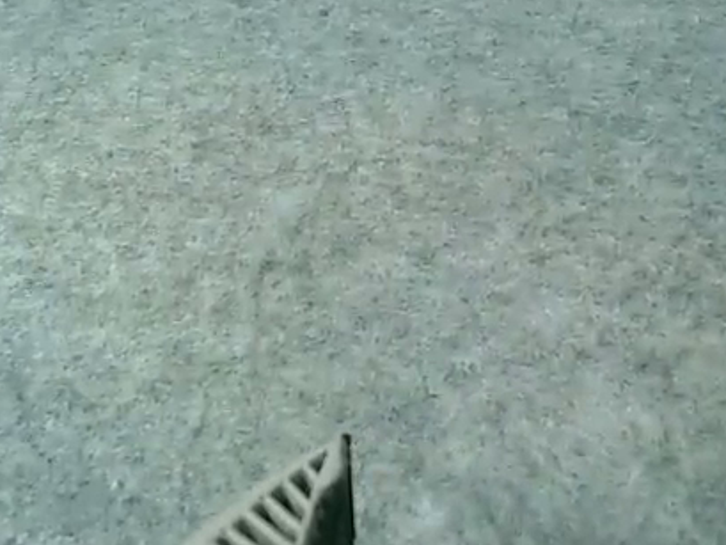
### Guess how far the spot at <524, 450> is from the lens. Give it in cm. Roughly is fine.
approximately 21 cm

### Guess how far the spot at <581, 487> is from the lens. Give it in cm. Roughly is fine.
approximately 20 cm

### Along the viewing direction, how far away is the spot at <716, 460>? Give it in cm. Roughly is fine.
approximately 20 cm

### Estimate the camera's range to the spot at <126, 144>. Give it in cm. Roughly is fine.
approximately 30 cm

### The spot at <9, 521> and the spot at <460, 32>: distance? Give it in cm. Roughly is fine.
approximately 22 cm

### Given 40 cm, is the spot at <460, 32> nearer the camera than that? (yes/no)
yes

